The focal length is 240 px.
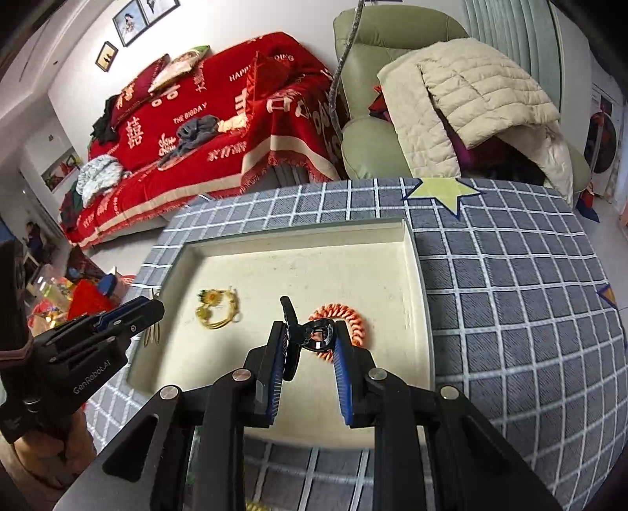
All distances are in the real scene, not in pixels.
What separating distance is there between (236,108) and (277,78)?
0.473m

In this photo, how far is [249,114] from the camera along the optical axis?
0.903 metres

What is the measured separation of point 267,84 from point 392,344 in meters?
1.076

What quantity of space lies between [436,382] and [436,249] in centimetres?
14.4

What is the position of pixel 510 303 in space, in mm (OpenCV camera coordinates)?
(204, 35, 176)

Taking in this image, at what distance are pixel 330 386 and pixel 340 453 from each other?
5.9 cm

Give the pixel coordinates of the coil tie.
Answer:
(355, 315)

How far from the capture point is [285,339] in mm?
108

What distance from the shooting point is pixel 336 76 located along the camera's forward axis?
533 millimetres

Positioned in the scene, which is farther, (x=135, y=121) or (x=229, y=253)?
(x=135, y=121)

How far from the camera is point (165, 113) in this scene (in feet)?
4.112

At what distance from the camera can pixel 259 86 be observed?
2.580ft

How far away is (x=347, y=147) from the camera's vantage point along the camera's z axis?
60.0cm

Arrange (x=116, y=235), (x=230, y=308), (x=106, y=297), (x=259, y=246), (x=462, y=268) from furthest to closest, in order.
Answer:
(x=116, y=235), (x=106, y=297), (x=259, y=246), (x=230, y=308), (x=462, y=268)

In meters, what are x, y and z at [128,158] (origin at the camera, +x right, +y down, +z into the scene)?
(-1.556, -0.952, 1.511)

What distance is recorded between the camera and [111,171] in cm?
143.4

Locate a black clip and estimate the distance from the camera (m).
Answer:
(309, 334), 0.116 m

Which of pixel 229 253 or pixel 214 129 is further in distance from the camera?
pixel 214 129

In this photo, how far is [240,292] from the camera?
271 millimetres
